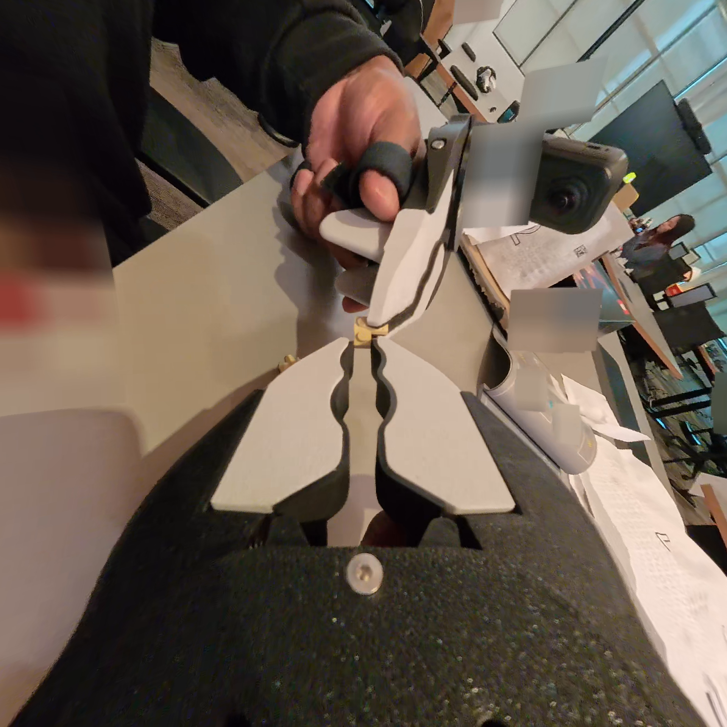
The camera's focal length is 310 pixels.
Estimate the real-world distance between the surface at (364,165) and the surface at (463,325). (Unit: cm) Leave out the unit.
22.3
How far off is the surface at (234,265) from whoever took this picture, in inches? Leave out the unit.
7.6
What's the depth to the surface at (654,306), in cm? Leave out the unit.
394.9
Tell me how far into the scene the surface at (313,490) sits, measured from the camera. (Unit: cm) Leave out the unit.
6.7
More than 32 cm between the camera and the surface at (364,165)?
No
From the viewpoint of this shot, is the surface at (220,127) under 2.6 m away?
Yes
